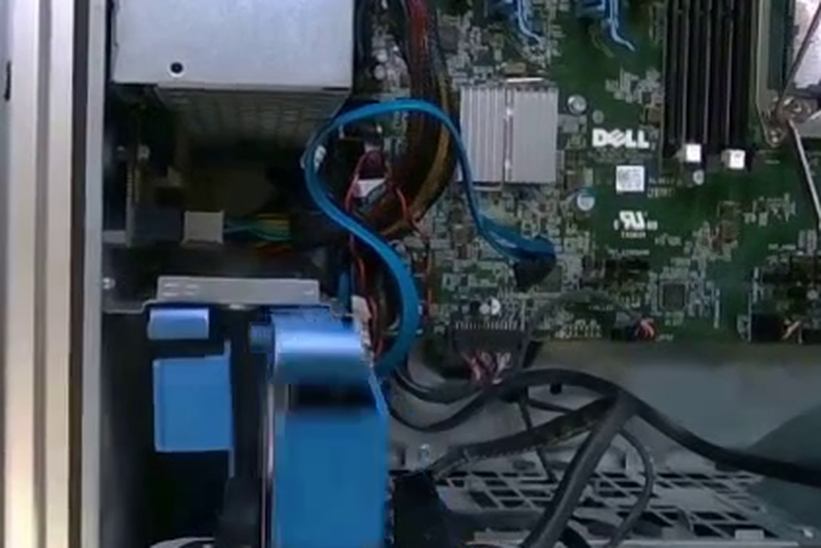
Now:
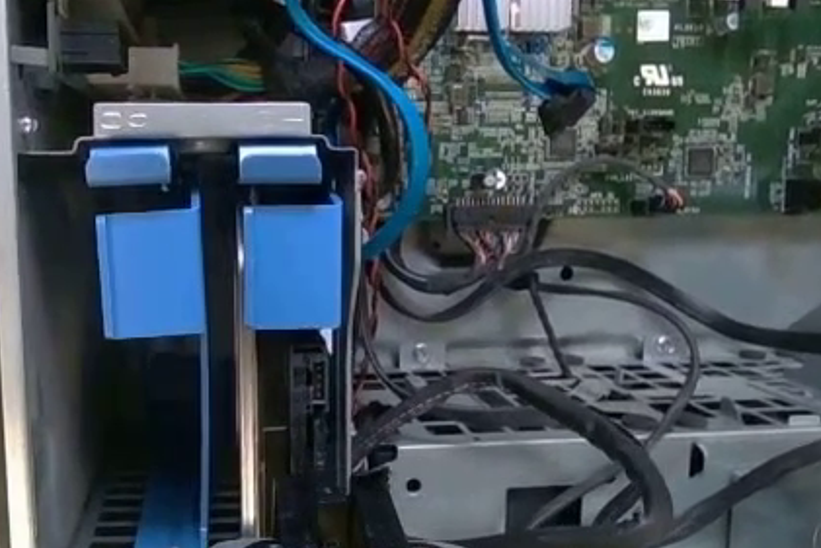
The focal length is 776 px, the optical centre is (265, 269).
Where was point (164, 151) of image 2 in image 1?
[206, 313]
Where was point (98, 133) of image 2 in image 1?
[160, 298]
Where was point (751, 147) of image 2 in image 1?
[719, 284]
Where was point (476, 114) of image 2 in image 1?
[475, 250]
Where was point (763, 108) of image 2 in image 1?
[729, 250]
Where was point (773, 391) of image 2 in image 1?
[732, 504]
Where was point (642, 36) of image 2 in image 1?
[620, 186]
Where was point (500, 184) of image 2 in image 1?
[495, 310]
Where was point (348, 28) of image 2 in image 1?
[363, 187]
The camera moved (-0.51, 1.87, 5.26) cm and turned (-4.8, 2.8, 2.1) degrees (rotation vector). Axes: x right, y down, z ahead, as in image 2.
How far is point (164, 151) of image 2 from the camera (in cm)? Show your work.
Match in image 1: (206, 313)
Lens distortion: small
Without the rotation = (206, 313) rotated by (4.8, -2.8, -2.1) degrees = (168, 251)
Disparity in y = 251 - 151 = 100 px
Pixels from centre = 251 - 269 = -18 px
Depth = (focal length * move down - pixels from centre * move ahead) / disparity = (776 * 1.87 - (-18) * 5.26) / 100 = (1451.12 - (-94.68)) / 100 = 1545.8 / 100 = 15.5 cm
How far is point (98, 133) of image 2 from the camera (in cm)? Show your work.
Match in image 1: (160, 298)
Lens distortion: small
Without the rotation = (160, 298) rotated by (4.8, -2.8, -2.1) degrees = (121, 237)
Disparity in y = 237 - 133 = 104 px
Pixels from centre = 237 - 269 = -32 px
Depth = (focal length * move down - pixels from centre * move ahead) / disparity = (776 * 1.87 - (-32) * 5.26) / 104 = (1451.12 - (-168.32)) / 104 = 1619.44 / 104 = 15.6 cm
